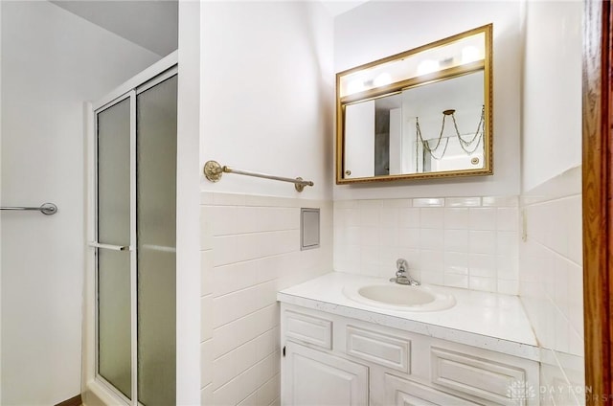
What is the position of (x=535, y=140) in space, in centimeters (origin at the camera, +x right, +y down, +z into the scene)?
(76, -21, 90)

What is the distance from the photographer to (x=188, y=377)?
102 centimetres

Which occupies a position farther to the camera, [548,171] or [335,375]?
[335,375]

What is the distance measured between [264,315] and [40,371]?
1407 mm

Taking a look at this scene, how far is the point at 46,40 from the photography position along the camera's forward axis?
160cm

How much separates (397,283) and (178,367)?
3.57 ft

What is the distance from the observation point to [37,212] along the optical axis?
154cm

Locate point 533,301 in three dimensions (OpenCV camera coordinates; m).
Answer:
(0.78, 0.34, 0.93)

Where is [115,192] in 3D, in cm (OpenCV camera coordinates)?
(-111, -6, 158)

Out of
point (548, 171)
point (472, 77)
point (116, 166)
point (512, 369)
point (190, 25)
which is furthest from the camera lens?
point (116, 166)

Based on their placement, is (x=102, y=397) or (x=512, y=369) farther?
(x=102, y=397)

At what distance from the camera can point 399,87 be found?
1520 millimetres

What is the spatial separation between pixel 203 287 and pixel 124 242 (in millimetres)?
817

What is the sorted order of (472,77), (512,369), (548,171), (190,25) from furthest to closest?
(472,77) → (190,25) → (512,369) → (548,171)

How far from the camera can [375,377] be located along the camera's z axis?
3.56 feet

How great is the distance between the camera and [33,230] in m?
1.53

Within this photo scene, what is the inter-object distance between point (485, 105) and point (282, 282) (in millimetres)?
1298

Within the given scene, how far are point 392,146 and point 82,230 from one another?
6.45ft

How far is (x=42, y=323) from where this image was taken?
156 cm

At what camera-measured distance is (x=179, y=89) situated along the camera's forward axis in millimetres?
1054

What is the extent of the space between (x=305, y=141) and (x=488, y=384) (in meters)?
1.31

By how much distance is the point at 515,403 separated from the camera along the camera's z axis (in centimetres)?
83

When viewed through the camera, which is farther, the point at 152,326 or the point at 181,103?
the point at 152,326
